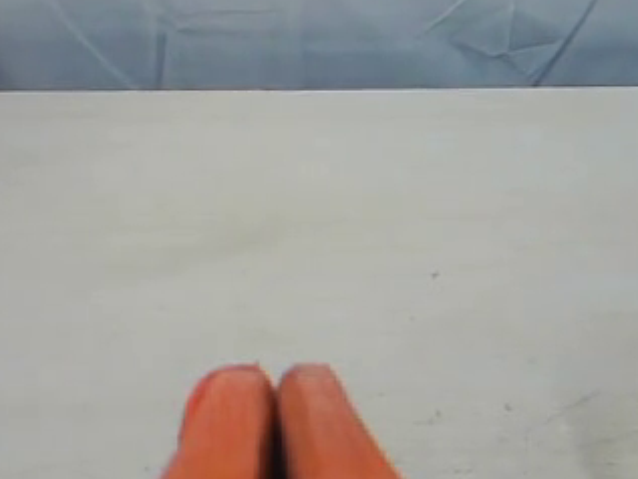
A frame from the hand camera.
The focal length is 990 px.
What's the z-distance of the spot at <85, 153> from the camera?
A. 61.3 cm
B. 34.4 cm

A

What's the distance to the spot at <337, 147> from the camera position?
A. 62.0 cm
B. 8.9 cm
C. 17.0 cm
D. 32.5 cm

A

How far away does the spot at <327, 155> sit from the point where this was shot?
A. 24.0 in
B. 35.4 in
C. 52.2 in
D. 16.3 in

A

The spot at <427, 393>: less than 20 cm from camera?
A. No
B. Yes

A

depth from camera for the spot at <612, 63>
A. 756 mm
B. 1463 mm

A

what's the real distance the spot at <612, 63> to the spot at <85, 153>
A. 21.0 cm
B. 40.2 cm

B

